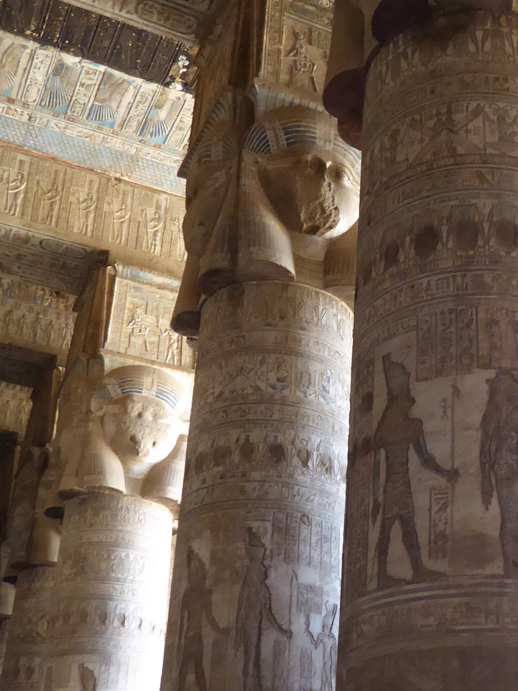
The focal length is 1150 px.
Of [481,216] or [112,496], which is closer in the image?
[481,216]

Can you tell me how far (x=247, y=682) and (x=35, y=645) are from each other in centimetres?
573

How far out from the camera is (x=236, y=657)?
5.72 metres

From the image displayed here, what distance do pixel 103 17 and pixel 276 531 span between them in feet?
17.9

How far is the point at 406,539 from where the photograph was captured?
368 centimetres

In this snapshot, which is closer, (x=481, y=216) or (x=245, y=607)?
(x=481, y=216)

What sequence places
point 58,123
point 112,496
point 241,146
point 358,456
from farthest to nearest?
point 58,123 → point 112,496 → point 241,146 → point 358,456

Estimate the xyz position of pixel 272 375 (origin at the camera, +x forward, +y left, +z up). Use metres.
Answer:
(6.46, -0.08, -0.17)

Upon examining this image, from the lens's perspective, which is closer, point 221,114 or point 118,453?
point 221,114

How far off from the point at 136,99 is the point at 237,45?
136 inches

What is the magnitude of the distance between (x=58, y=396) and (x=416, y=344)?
23.8 feet

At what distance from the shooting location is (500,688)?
3304 millimetres

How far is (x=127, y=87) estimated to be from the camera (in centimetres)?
1122

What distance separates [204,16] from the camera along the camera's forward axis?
9.02 m

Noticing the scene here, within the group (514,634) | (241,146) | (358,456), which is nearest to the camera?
(514,634)

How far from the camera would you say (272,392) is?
6402 millimetres

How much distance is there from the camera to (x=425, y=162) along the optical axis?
175 inches

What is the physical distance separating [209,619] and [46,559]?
17.7 feet

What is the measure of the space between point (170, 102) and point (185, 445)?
401cm

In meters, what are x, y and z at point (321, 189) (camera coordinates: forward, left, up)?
(6.96, -0.38, 0.93)

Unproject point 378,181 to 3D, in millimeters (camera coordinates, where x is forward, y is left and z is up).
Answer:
(4647, -482, 654)

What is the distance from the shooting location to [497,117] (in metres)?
4.48

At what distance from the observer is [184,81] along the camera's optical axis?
1060 centimetres
